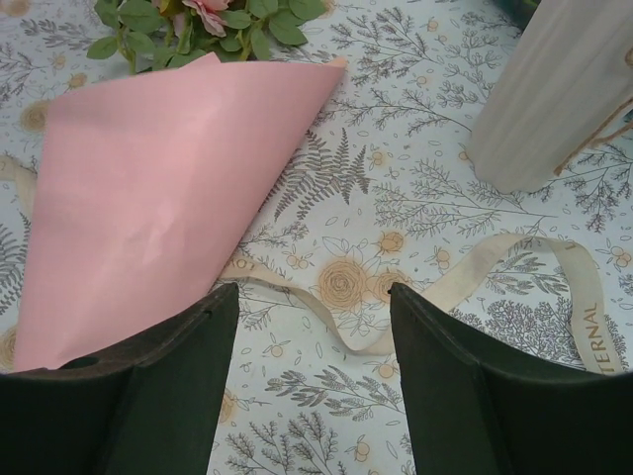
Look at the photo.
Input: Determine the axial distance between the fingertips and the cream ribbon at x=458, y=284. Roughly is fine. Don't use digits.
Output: ninety-nine millimetres
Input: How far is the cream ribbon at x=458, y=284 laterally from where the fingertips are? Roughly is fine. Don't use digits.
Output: one hundred eighteen millimetres right
